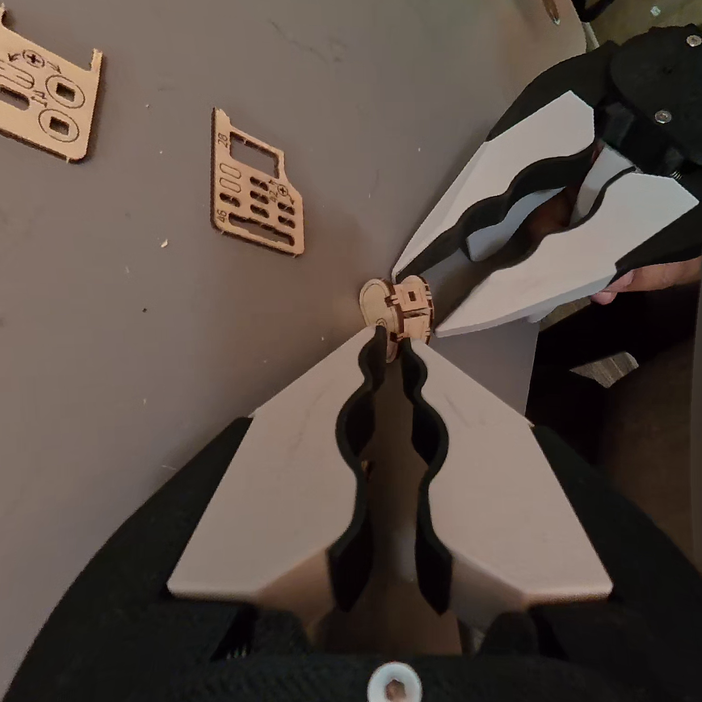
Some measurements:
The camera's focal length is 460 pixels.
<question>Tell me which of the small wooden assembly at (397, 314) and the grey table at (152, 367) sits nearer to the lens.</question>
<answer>the grey table</answer>
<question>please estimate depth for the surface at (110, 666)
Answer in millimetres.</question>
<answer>~57 mm</answer>
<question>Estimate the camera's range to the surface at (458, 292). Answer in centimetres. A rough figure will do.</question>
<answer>~20 cm</answer>
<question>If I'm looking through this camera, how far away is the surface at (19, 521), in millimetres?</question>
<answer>~91 mm</answer>
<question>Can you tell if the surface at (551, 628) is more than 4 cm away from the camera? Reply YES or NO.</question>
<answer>YES</answer>
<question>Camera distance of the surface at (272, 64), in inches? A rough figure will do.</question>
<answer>~6 in</answer>
